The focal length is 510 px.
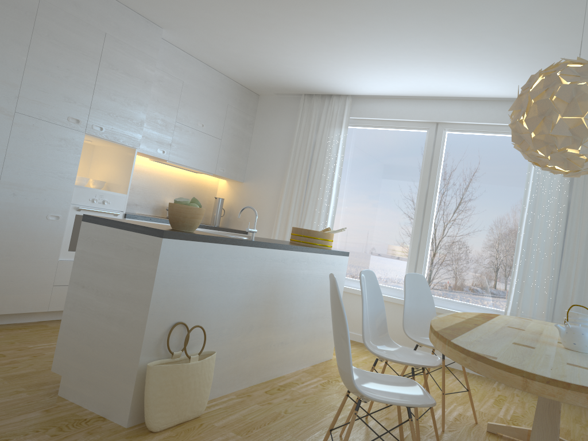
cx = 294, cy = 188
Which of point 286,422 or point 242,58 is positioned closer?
point 286,422

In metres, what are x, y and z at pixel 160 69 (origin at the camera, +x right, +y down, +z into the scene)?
(-1.33, -1.18, 5.04)

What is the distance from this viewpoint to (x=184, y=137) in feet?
17.9

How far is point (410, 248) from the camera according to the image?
5.43 metres

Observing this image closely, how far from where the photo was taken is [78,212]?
4.19 metres

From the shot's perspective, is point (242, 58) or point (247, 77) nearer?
point (242, 58)

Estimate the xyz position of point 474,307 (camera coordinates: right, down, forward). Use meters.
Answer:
(1.79, 1.18, 5.04)

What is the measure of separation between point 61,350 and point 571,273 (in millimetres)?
4150

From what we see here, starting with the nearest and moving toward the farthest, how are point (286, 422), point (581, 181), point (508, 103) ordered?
point (286, 422)
point (581, 181)
point (508, 103)

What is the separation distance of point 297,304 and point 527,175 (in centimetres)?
268

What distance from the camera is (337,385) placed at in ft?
12.2

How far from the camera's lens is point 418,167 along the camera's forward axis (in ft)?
18.2

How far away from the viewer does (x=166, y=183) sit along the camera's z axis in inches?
230

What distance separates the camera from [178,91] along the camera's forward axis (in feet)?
17.4

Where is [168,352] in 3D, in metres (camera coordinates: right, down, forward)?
(-0.64, 0.84, 2.61)

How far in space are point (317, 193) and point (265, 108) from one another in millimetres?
1409

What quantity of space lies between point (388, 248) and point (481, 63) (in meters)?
2.21

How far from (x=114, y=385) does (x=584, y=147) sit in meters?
2.58

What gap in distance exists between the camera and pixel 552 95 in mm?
2547

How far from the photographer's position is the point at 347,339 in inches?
78.0

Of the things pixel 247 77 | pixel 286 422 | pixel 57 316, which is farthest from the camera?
pixel 247 77

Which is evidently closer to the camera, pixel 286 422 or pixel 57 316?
pixel 286 422

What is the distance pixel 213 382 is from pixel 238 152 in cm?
371
